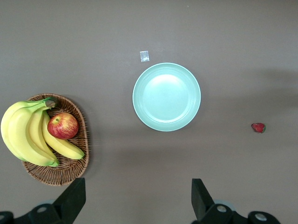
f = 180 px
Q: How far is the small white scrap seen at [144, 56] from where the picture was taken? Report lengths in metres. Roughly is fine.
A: 0.53 m
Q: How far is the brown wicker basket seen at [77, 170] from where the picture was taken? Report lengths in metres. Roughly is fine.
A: 0.55 m
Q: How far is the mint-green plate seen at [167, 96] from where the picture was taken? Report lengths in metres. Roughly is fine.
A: 0.54 m
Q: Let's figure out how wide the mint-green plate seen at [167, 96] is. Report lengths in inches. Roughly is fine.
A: 8 in
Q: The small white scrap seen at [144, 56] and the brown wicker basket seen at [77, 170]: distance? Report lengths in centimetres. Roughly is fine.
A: 40 cm
